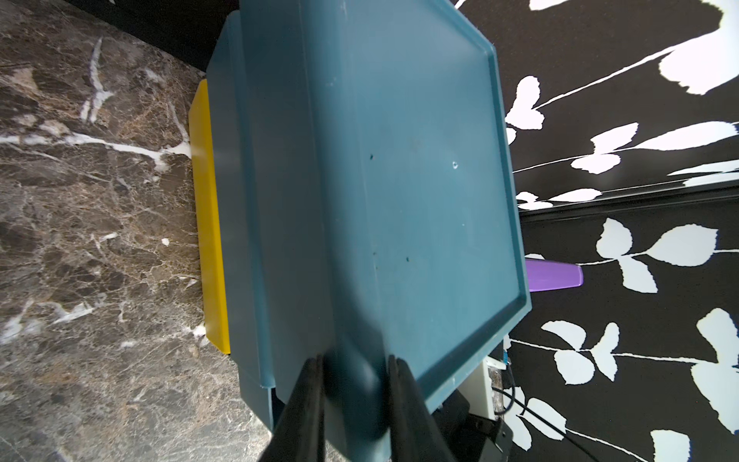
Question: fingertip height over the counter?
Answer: I'd estimate 21.8 cm.

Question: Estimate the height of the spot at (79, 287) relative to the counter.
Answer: It's 0.0 cm up.

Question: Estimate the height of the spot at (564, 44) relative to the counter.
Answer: Its height is 26.0 cm.

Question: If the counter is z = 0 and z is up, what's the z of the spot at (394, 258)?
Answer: It's 21.8 cm up.

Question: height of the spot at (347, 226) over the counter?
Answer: Its height is 22.7 cm.

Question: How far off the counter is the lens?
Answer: The camera is at 29.4 cm.

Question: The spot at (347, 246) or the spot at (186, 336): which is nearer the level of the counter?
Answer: It's the spot at (186, 336).

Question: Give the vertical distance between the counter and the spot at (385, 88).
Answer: Its height is 22.0 cm.

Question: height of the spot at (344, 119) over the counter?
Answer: It's 22.8 cm up.

